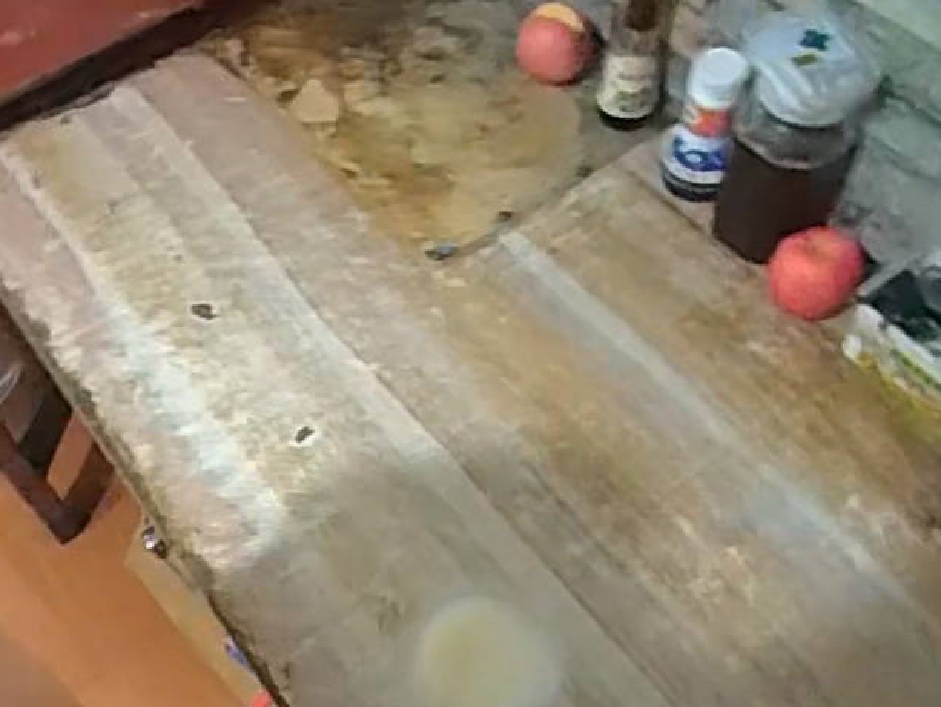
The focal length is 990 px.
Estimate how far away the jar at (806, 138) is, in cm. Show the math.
Edges: (806, 14), (764, 264)
Real size ≈ 19.2 cm
Apparent size = √((806 − 764)² + (264 − 14)²) = 254 px
Depth = focal length × real size / apparent size = 990 × 19.2 / 254 = 74.8 cm
